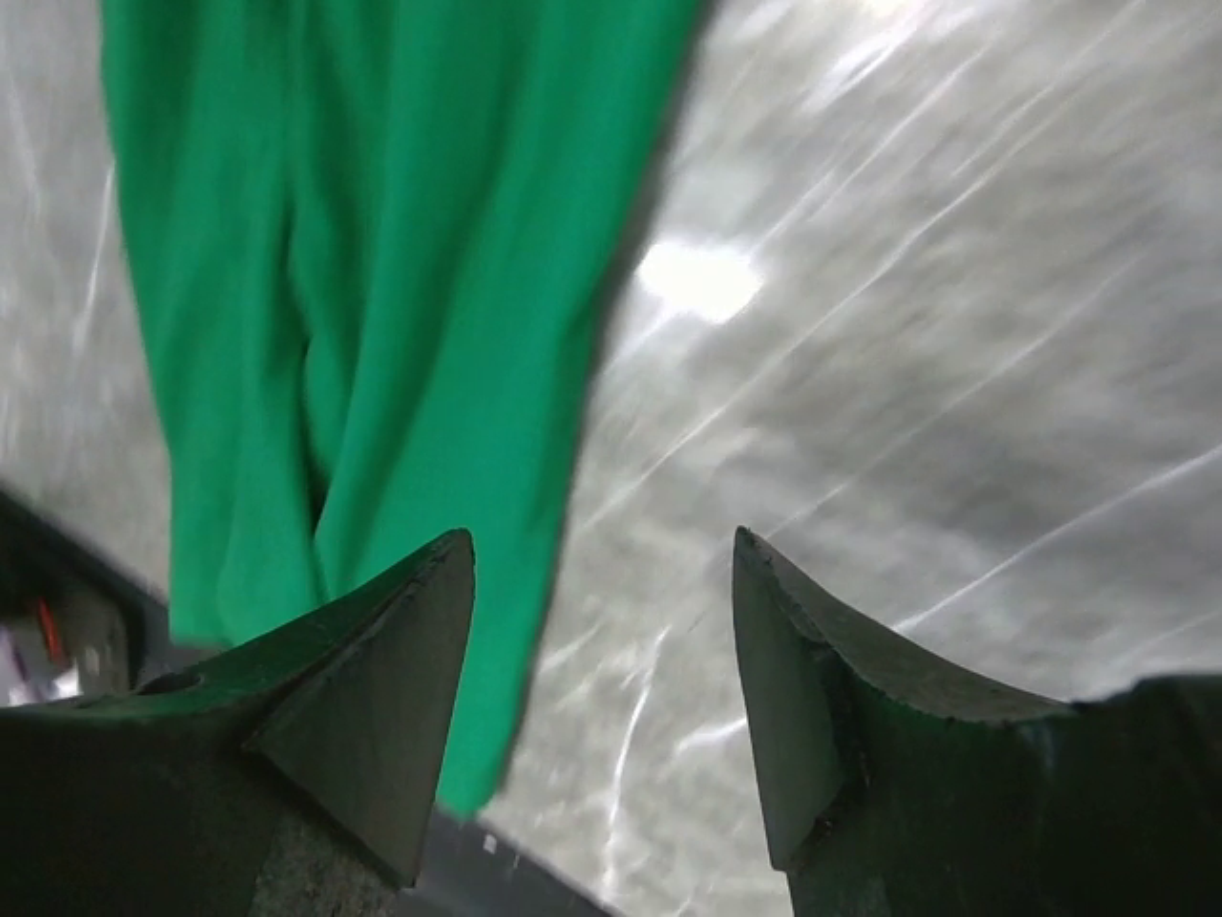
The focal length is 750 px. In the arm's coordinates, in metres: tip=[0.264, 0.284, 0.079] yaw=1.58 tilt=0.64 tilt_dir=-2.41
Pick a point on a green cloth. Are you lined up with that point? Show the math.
Green cloth: pixel (375, 191)
Going straight down, the gripper lands at: (714, 436)
Gap right in the picture ≈ -0.101 m
Gap up in the picture ≈ 0.060 m
Picture right, in the arm's axes = (cos(yaw), sin(yaw)) = (cos(1.58), sin(1.58)) = (-0.009, 1.000)
Picture up, in the arm's axes = (-sin(yaw), cos(yaw)) = (-1.000, -0.009)
Move = gap right * picture right + gap up * picture up = -0.101 * (-0.009, 1.000) + 0.060 * (-1.000, -0.009) = (-0.059, -0.102) m
Target = tip + move = (0.264, 0.284) + (-0.059, -0.102) = (0.205, 0.182) m
Length of the move = sqrt((-0.059)^2 + (-0.102)^2) = 0.118 m
Lined up (within 0.02 m)? 0.118 >= 0.02, so no
